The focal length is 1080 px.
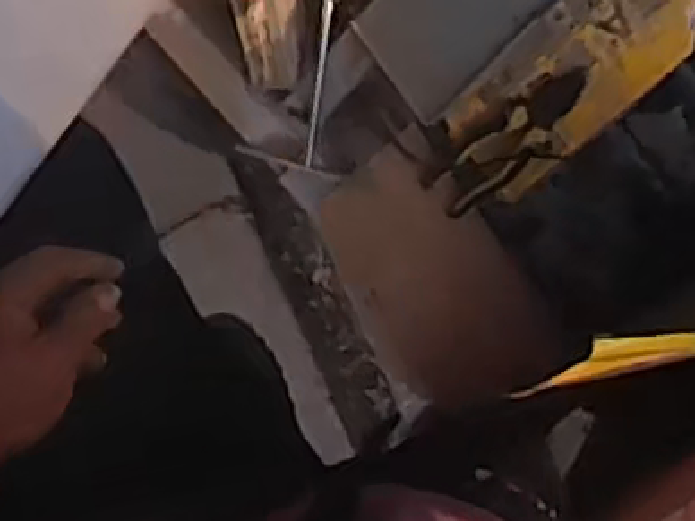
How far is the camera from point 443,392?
1062 millimetres

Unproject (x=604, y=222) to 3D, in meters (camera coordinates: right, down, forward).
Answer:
(0.241, -0.035, 0.994)

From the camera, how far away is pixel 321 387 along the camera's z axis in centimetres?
156.9

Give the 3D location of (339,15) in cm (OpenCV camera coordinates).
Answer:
(-0.7, -23.1, 101.6)

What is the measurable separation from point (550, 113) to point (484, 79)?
0.066 meters

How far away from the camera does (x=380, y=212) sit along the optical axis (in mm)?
1041

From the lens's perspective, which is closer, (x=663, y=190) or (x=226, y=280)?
(x=663, y=190)

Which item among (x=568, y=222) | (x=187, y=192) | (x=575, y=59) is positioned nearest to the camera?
(x=575, y=59)

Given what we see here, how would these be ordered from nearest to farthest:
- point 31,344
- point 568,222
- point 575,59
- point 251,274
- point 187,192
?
1. point 31,344
2. point 575,59
3. point 568,222
4. point 187,192
5. point 251,274

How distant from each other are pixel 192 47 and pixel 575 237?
1.402 ft

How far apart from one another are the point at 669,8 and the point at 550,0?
9.8 cm

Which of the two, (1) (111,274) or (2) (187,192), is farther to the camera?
(2) (187,192)

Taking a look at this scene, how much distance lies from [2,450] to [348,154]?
23.83 inches

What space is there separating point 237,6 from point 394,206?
23.7 cm

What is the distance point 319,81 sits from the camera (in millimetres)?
1037

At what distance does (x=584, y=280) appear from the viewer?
1013 millimetres

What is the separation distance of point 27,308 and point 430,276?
20.83 inches

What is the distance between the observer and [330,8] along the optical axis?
101.6 cm

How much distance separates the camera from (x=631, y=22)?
2.876ft

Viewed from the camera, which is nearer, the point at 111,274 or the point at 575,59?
the point at 111,274

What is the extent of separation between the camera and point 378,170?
104.4 centimetres

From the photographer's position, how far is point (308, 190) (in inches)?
42.76

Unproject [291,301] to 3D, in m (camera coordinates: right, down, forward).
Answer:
(-0.082, 0.060, 1.585)
